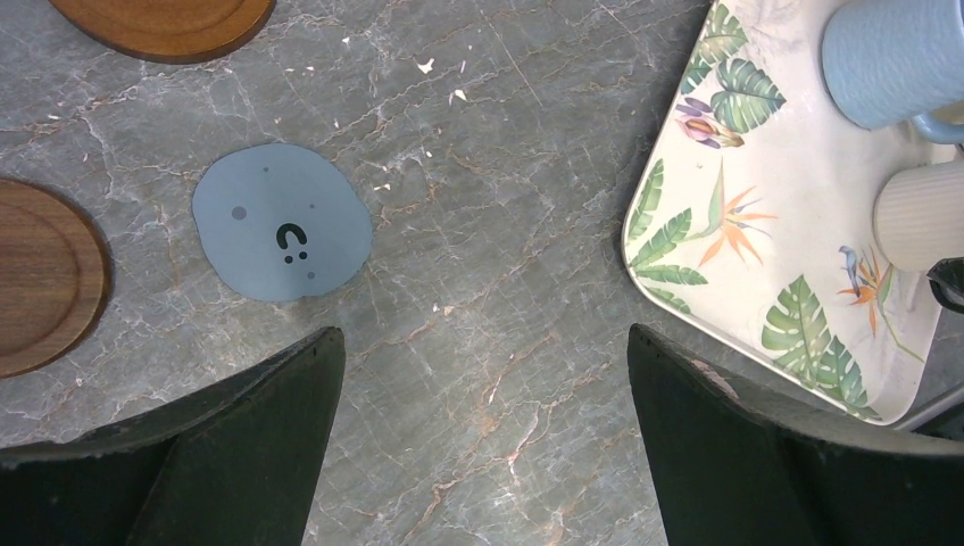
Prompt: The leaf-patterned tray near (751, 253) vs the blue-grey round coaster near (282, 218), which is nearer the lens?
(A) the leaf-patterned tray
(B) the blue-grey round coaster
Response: B

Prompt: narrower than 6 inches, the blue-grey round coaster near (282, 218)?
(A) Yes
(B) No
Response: A

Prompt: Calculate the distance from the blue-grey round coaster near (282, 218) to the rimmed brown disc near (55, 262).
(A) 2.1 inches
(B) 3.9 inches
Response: B

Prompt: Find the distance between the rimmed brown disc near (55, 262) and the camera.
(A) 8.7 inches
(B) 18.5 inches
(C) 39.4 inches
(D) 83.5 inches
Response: A

